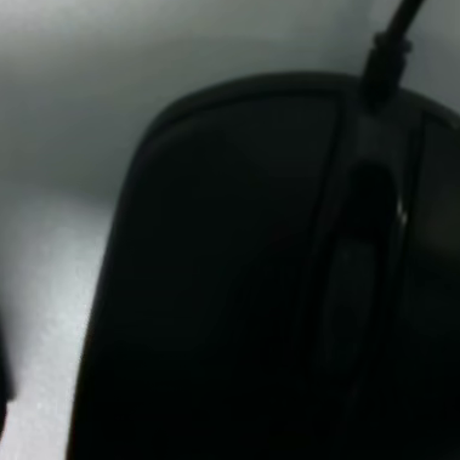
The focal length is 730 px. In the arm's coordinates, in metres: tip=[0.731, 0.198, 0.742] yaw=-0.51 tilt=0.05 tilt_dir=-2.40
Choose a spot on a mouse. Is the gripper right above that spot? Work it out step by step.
Mouse: pixel (327, 283)
Going straight down, the gripper lands at: (297, 351)
Error right in the picture ≈ 0.003 m
Error up in the picture ≈ 0.025 m
Picture right, in the arm's axes = (cos(yaw), sin(yaw)) = (cos(-0.51), sin(-0.51)) = (0.873, -0.488)
Picture up, in the arm's axes = (-sin(yaw), cos(yaw)) = (0.488, 0.873)
Move = error right * picture right + error up * picture up = 0.003 * (0.873, -0.488) + 0.025 * (0.488, 0.873) = (0.015, 0.020) m
Goal = tip + move = (0.731, 0.198) + (0.015, 0.020) = (0.746, 0.218) m
Distance to move = sqrt(0.015^2 + 0.020^2) = 0.025 m
Lined up (within 0.02 m)? 0.025 >= 0.02, so no
